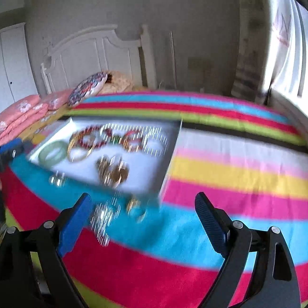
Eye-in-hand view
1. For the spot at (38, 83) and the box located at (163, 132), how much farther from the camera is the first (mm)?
From the camera, the spot at (38, 83) is more distant than the box located at (163, 132) by 1213 millimeters.
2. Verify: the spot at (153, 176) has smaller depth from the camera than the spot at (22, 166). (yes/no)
yes
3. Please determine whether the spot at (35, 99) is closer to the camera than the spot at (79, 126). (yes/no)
no
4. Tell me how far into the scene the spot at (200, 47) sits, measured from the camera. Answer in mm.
From the lens, the spot at (200, 47) is about 805 millimeters away.
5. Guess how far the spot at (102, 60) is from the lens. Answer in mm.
The depth at the spot at (102, 60) is 1065 millimeters.
